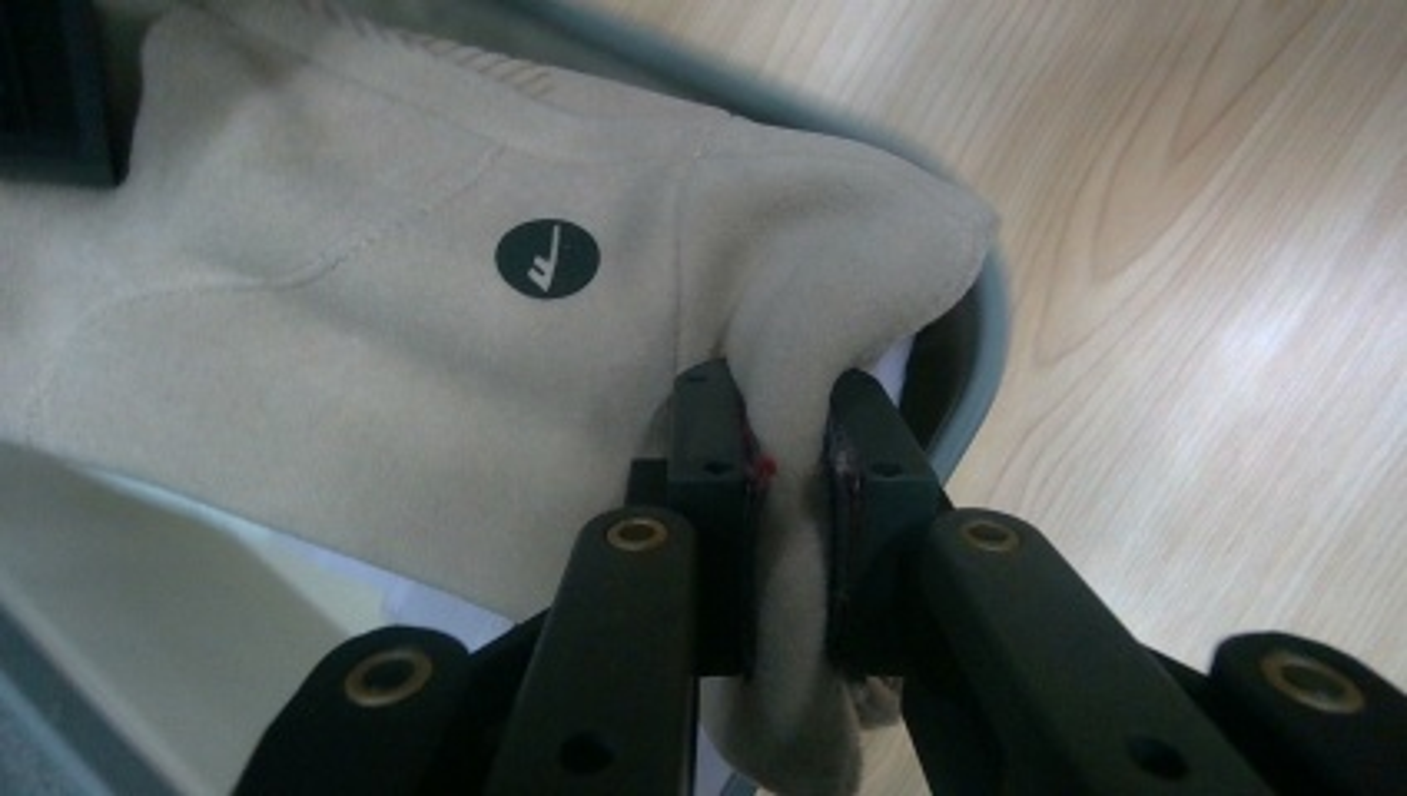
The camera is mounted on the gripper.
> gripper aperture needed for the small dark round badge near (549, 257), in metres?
0.018 m
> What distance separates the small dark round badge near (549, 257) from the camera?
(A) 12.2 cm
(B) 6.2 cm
(A) 12.2 cm
